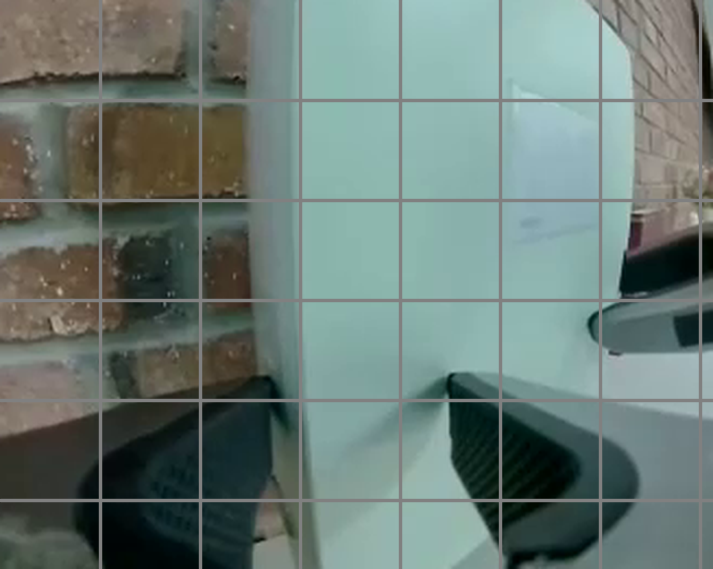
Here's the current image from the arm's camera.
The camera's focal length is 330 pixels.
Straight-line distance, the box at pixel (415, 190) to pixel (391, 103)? 2.2 centimeters
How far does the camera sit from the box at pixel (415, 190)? 7.7 centimeters
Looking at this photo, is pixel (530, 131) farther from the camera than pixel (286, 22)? yep
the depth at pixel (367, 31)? 5.8 centimeters
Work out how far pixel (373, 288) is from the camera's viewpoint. 8.0 centimeters
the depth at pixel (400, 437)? 10.0 centimeters
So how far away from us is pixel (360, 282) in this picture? 7.7 centimeters
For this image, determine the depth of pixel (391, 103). 6.6 centimeters
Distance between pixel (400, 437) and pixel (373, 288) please 5.1 centimeters
